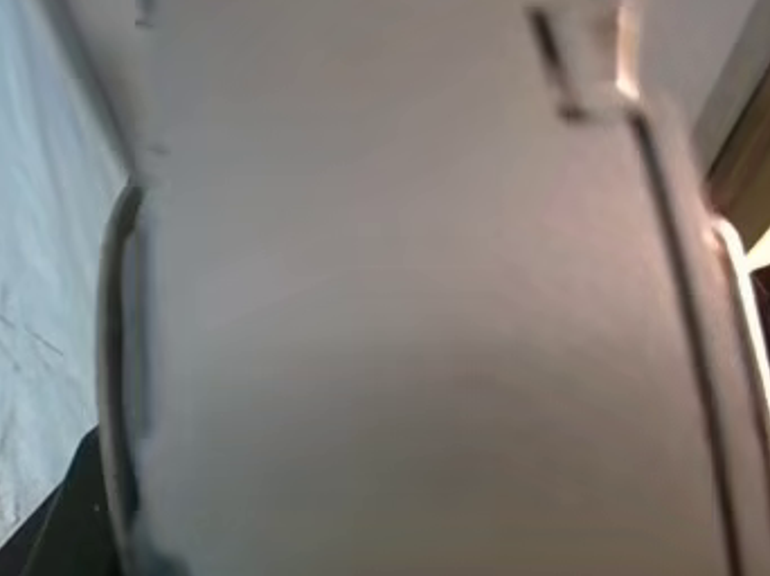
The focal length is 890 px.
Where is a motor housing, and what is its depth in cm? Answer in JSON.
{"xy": [440, 399], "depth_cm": 5.8}
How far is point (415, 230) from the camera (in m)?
0.06
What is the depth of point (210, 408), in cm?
6.0
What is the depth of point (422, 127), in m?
0.06
